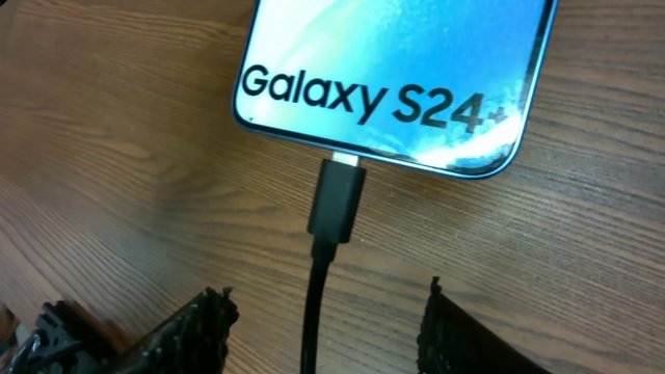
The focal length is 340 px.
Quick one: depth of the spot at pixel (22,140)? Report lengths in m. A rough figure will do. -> 0.51 m
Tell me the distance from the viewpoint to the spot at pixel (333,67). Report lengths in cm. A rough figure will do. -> 10 cm
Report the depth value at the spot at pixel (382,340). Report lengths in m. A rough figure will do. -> 0.24 m
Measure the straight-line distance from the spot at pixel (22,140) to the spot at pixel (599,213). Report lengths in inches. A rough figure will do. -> 28 in
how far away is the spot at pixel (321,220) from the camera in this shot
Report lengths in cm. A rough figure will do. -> 10 cm
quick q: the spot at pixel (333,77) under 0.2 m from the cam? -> yes
